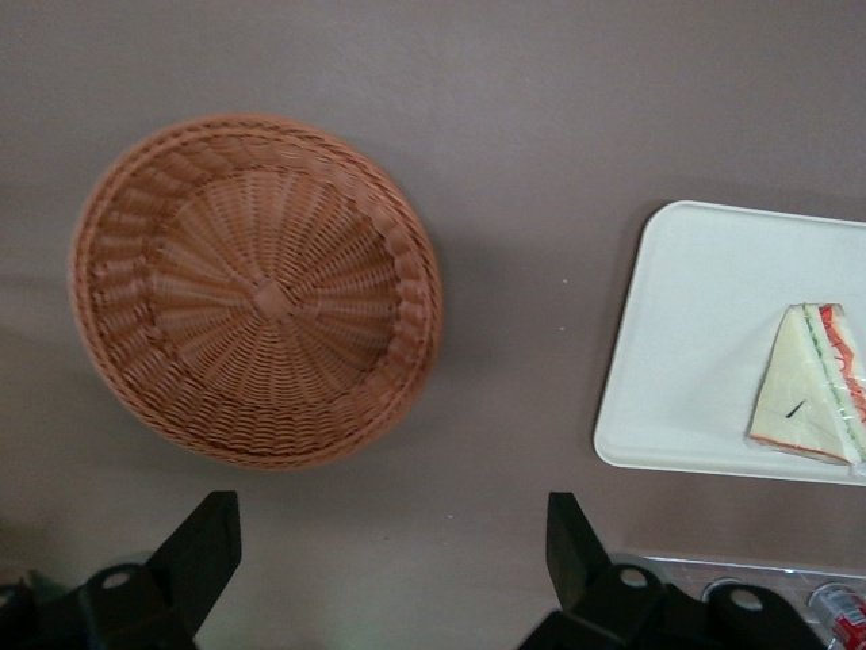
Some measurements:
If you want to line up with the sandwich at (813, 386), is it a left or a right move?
From what I can see, right.
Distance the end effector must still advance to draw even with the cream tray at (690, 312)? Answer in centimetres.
Something like 33.1 cm.
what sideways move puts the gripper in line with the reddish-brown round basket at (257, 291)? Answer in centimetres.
Estimate: 14.2 cm to the left.
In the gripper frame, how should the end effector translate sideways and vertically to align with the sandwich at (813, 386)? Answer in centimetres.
To center the sandwich at (813, 386) on the tool axis, the gripper moves 34.2 cm to the right and 4.3 cm down.
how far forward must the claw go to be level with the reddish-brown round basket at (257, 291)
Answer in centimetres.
About 30.5 cm, forward only.
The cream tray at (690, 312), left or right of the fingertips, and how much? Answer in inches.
9.9 in to the right to line up with the cream tray at (690, 312).
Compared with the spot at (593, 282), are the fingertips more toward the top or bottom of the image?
The fingertips are closer to the bottom edge than the spot at (593, 282).
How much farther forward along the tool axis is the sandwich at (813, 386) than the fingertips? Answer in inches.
Something like 11.2 in.
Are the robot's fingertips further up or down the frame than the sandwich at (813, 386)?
The robot's fingertips are further down in the frame.
